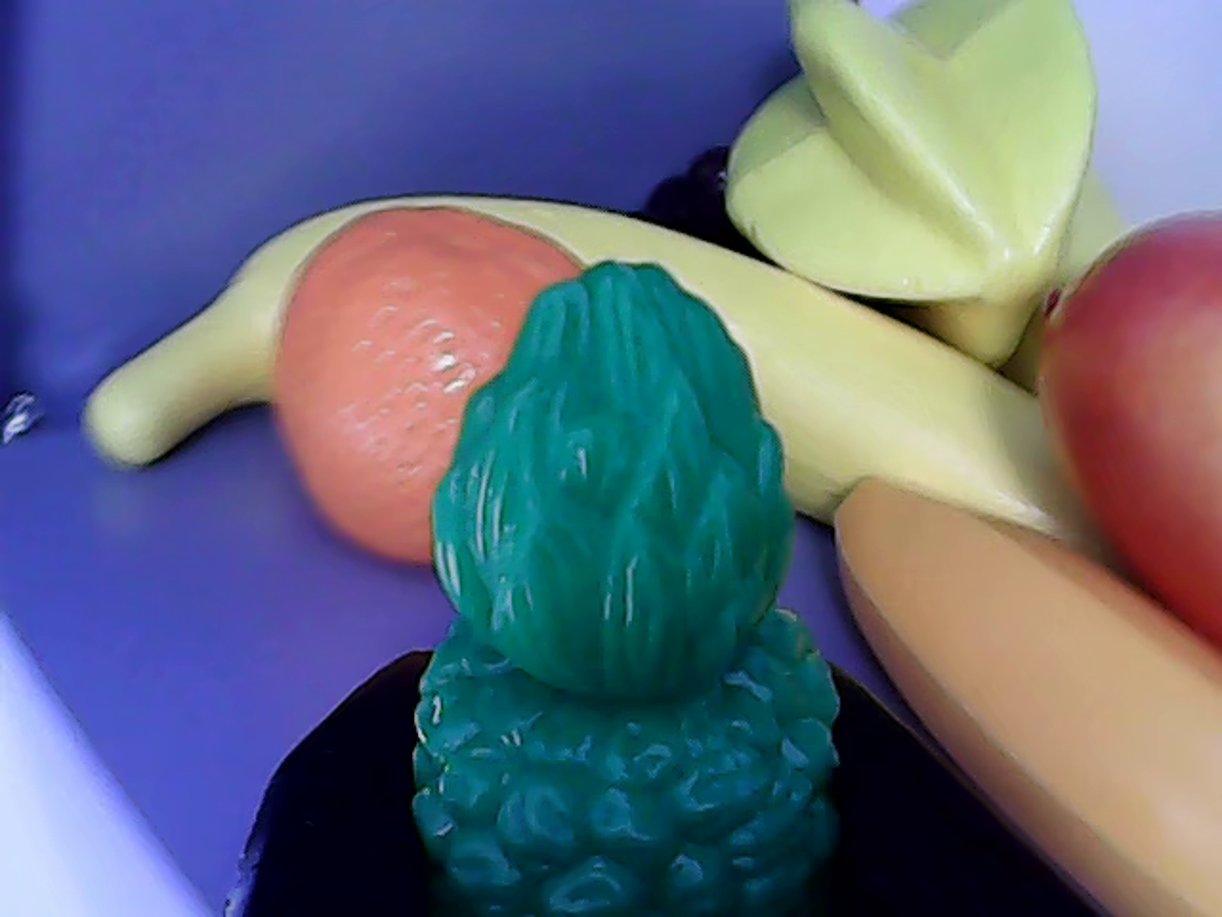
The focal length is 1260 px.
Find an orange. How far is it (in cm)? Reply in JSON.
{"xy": [411, 373], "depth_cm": 15.9}
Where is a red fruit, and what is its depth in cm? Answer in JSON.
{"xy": [1148, 423], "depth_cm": 13.8}
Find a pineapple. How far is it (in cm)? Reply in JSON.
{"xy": [621, 650], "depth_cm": 8.9}
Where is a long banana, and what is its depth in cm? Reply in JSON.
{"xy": [862, 381], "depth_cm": 18.9}
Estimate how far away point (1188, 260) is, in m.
0.139
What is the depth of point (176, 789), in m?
0.141
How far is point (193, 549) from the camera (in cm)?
17.7
